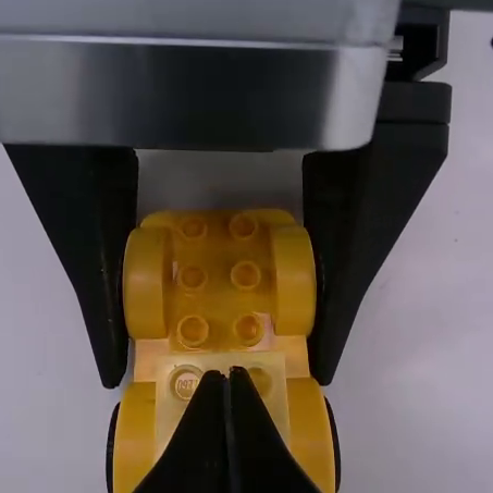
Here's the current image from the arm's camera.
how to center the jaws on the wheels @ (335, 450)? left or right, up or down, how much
Pointing the fingers straight at the wheels @ (335, 450) calls for a shift of 3 cm right and 3 cm down.
